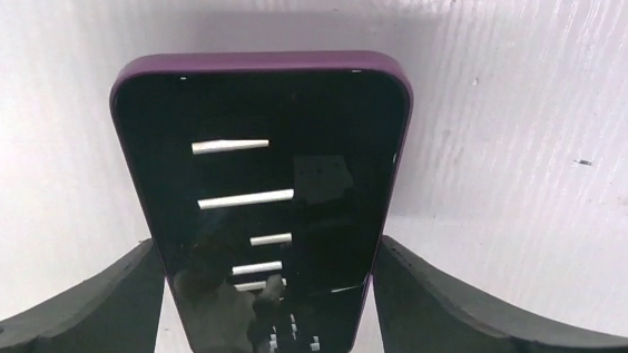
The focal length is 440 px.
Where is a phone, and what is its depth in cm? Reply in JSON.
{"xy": [263, 206], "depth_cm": 12.4}
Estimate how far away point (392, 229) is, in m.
0.166
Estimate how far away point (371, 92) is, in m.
0.101
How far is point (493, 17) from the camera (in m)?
0.125
